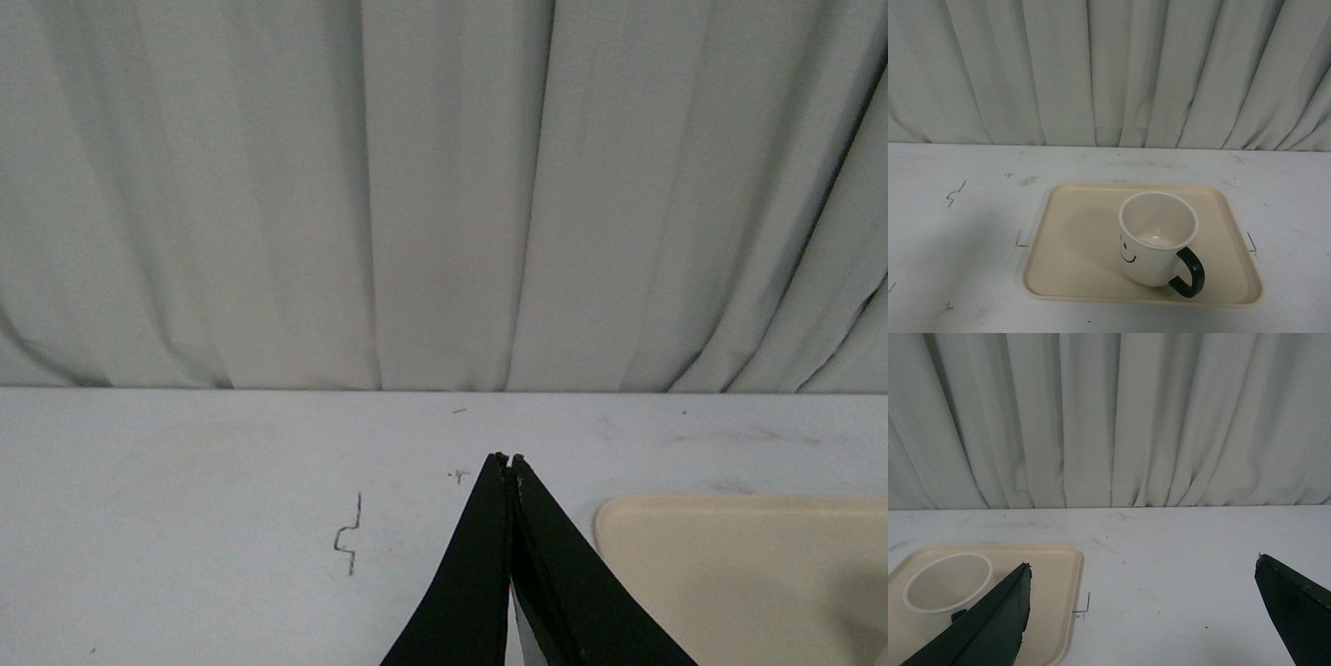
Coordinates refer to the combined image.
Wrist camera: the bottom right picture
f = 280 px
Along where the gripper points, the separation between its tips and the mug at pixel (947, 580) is 19.3 cm.
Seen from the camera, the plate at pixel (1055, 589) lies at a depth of 42.9 cm.
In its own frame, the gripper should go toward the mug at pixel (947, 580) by 23.0 cm to the left and 20.9 cm down.
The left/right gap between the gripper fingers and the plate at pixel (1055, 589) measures 9.4 cm to the left.
